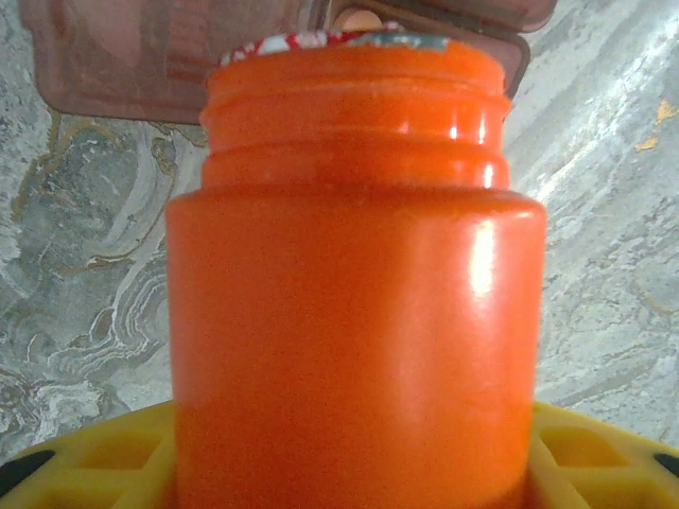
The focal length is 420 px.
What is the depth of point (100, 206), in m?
0.116
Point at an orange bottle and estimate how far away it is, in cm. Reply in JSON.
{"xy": [354, 251], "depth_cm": 4.9}
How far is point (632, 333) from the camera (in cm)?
12.3
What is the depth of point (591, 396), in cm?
13.6
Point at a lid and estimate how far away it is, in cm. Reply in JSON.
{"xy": [128, 58], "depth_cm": 9.8}
